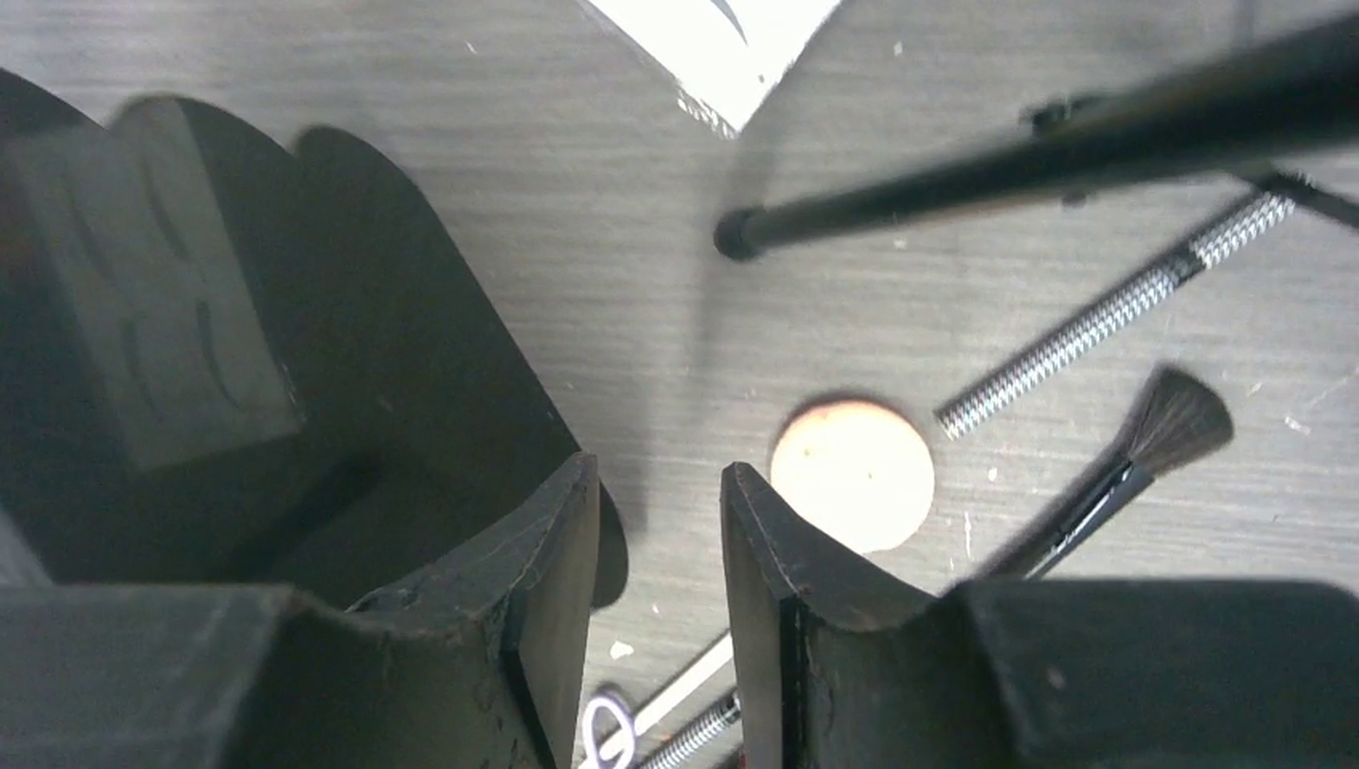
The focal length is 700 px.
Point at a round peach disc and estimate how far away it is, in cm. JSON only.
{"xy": [851, 468], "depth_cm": 25.3}
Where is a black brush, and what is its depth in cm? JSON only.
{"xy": [1177, 431], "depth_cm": 22.9}
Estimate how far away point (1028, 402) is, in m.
0.247
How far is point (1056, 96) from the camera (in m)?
0.224
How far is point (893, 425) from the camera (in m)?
0.250
